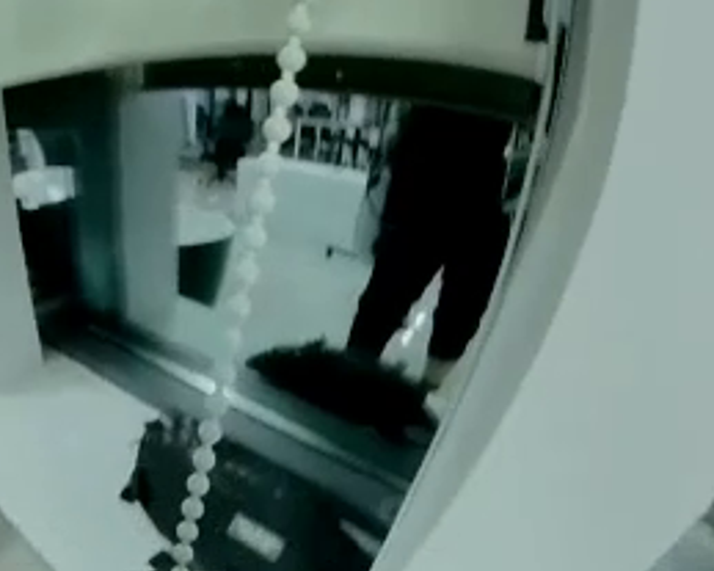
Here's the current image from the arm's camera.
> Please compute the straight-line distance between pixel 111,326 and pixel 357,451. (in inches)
Approximately 23.6 in.
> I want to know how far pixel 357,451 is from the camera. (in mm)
Approximately 673 mm.
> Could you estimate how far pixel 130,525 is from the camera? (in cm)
Approximately 41.8 cm.
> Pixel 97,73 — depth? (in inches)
Approximately 27.3 in.
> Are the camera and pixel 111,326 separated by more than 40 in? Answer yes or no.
No.
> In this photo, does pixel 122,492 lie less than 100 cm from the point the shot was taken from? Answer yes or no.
Yes.
